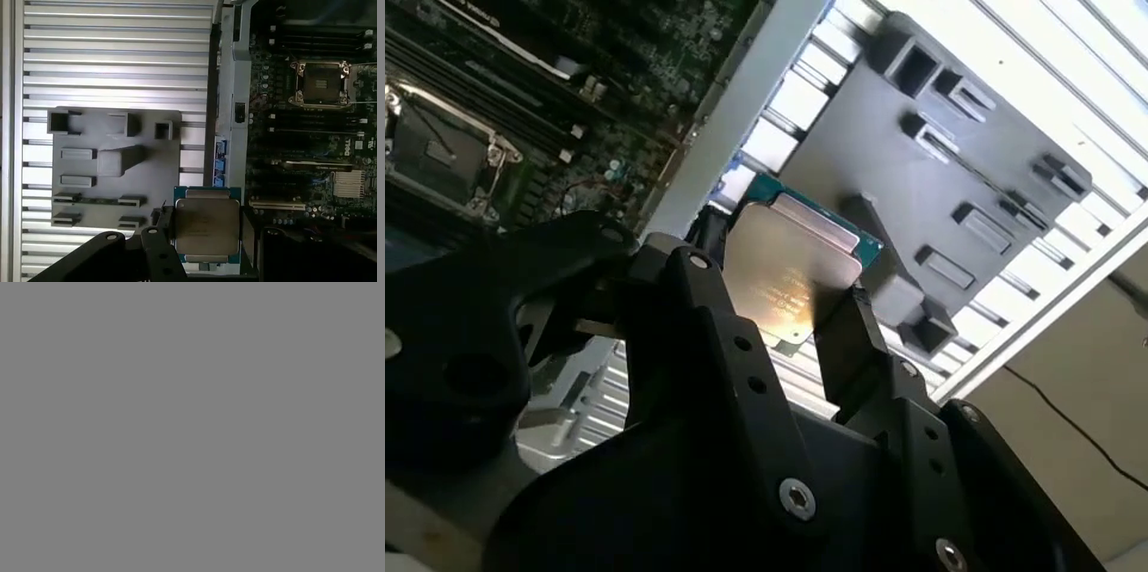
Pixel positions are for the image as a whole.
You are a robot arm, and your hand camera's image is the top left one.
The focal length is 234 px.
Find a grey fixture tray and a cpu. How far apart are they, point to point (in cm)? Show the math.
Grey fixture tray: pixel (159, 194), depth ≈ 39.8 cm
Cpu: pixel (206, 225), depth ≈ 15.5 cm
Difference in the image plane ≈ 7.0 cm
Depth difference = 39.8 − 15.5 = 24.3 cm
Straight-line distance = √(difference in the image plane² + depth difference²) = √(7.0² + 24.3²) = 25.3 cm
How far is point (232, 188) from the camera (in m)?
0.16
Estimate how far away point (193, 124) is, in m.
0.40
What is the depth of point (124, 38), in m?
0.39
